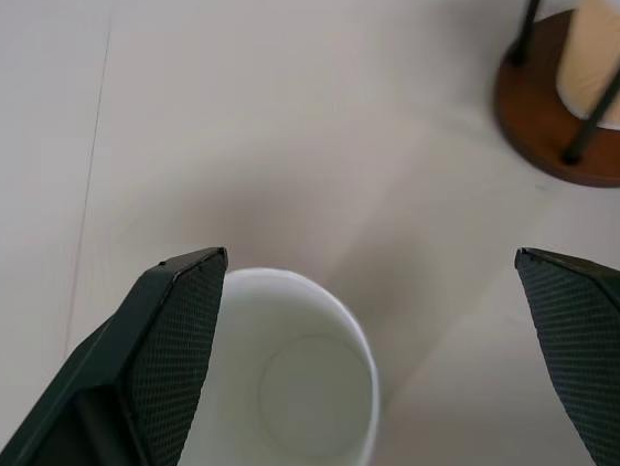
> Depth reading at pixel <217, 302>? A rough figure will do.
4 inches
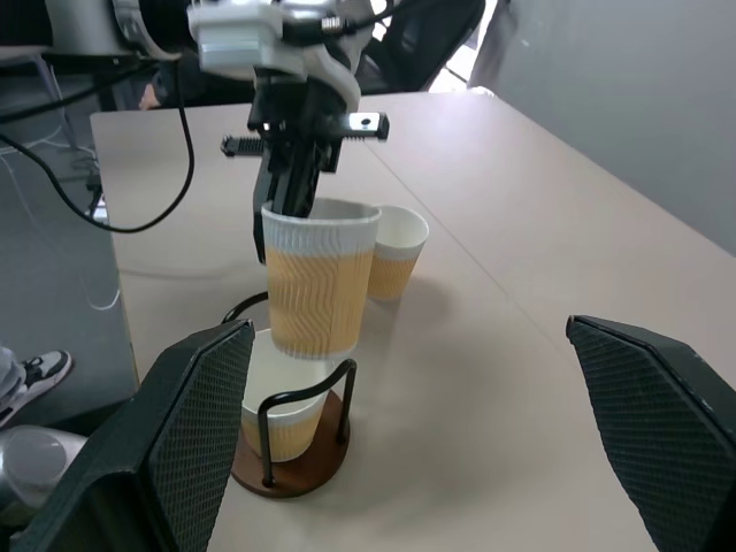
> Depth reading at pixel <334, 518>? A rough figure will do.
13 inches
